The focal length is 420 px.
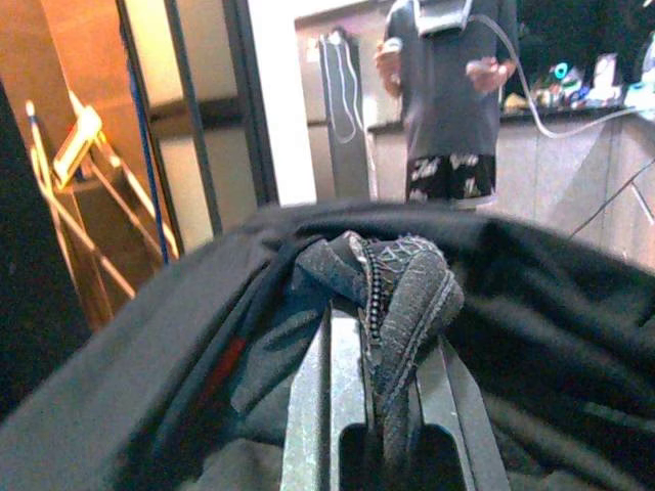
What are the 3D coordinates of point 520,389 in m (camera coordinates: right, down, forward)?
(0.047, 0.036, 0.100)

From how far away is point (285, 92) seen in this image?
44.60 inches

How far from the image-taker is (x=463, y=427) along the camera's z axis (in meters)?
0.066

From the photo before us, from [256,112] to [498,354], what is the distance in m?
1.044

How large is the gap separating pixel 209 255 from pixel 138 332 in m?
0.032

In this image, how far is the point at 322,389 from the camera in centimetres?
7.0

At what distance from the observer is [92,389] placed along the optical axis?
0.111 meters

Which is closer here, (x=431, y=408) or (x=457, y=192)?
(x=431, y=408)

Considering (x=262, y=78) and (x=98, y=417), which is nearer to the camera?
(x=98, y=417)

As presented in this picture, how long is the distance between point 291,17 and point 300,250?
1172 mm

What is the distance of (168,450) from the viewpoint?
0.099 metres

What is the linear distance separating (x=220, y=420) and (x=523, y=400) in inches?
2.95

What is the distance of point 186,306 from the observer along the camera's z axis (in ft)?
0.397

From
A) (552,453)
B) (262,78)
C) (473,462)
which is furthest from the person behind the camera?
(262,78)

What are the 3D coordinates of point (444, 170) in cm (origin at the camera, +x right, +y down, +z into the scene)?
(35.6, -21.0, 126.6)

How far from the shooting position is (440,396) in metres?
0.069

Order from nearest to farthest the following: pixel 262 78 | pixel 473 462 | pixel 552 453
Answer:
1. pixel 473 462
2. pixel 552 453
3. pixel 262 78

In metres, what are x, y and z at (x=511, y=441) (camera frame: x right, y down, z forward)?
(0.044, 0.048, 0.098)

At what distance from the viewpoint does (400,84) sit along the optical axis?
1.302 metres

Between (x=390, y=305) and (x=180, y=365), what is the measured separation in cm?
5.9

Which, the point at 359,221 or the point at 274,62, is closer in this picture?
the point at 359,221

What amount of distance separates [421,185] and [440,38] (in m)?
0.422

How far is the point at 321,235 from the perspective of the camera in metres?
0.112
